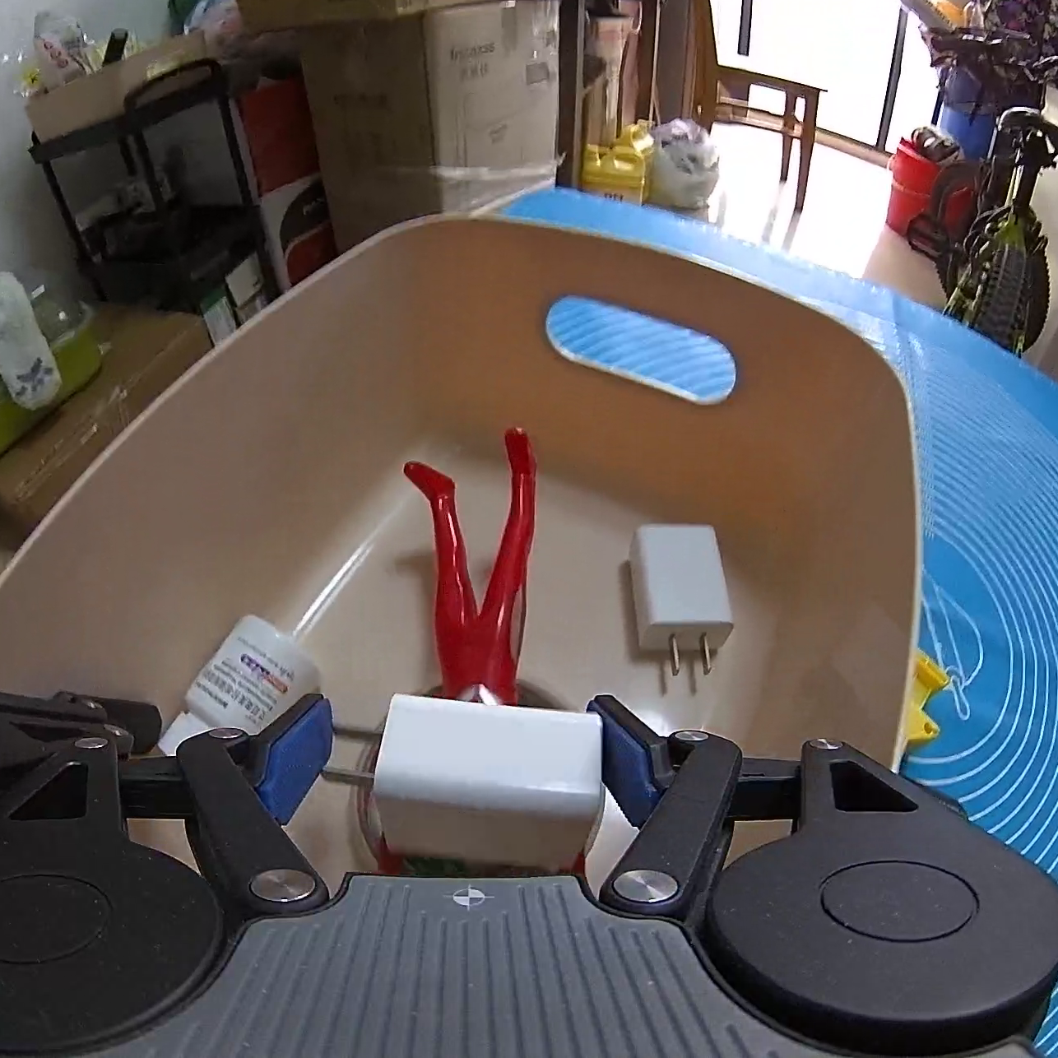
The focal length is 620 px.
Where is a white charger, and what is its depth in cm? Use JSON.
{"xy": [484, 769], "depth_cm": 11.0}
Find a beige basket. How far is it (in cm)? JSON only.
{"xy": [224, 399], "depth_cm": 18.5}
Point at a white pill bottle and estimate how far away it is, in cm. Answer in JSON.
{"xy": [246, 675], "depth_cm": 20.7}
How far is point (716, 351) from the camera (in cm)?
35.1
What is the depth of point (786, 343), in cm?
19.3
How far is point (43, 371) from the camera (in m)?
0.65
